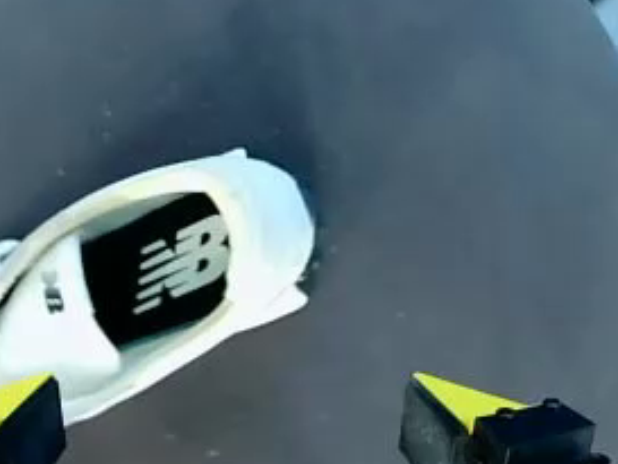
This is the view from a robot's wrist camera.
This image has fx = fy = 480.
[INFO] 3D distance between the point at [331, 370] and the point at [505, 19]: 9.9 inches
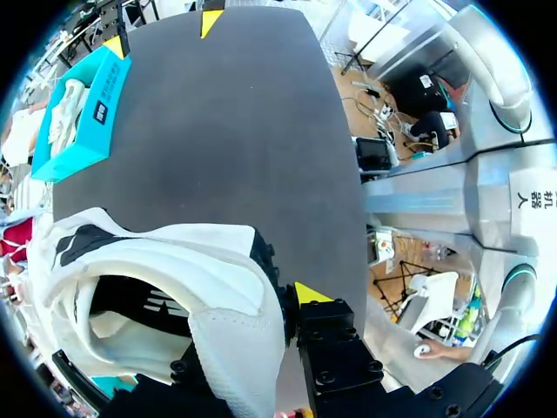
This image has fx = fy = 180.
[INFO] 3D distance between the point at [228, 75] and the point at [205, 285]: 20.0 inches
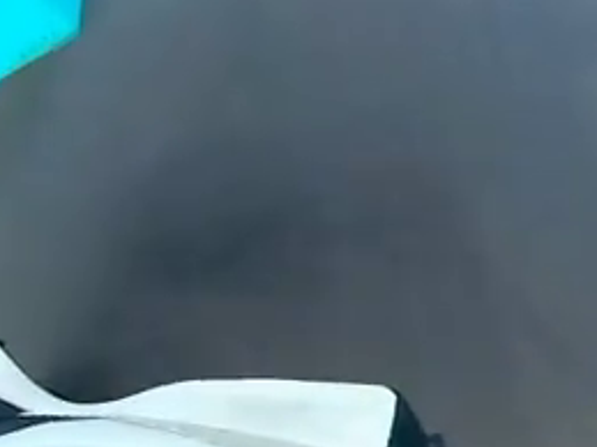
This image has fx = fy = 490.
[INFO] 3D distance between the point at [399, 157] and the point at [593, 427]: 11.8 inches
